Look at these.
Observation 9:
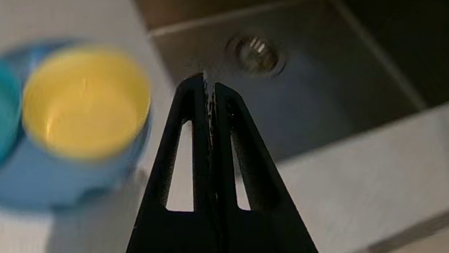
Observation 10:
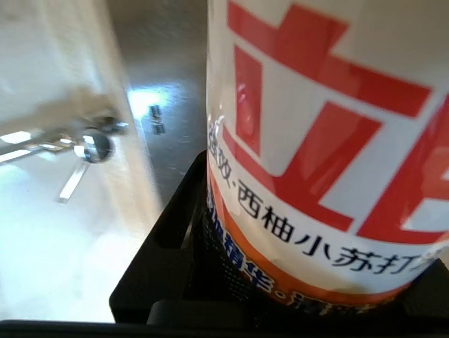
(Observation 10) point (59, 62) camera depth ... 484 millimetres
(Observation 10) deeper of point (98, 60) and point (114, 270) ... point (114, 270)
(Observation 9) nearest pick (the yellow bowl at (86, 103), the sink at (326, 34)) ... the yellow bowl
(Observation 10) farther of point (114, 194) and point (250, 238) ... point (114, 194)
